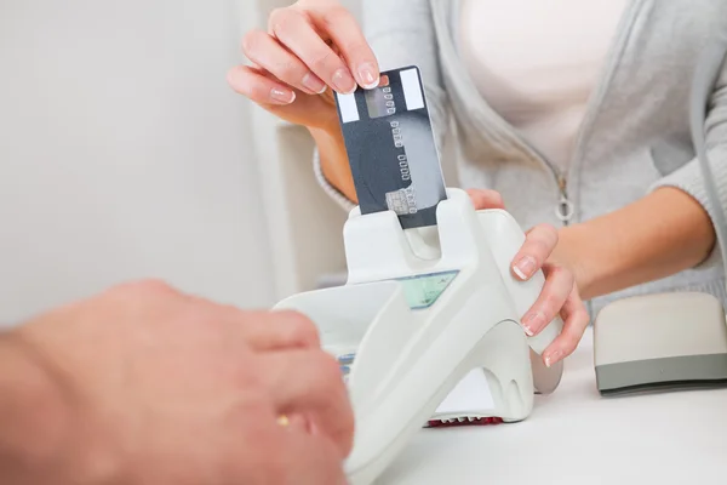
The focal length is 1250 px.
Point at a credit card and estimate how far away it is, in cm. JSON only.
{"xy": [393, 148], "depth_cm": 63.3}
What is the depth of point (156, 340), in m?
0.442
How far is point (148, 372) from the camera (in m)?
0.433
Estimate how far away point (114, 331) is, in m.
0.439
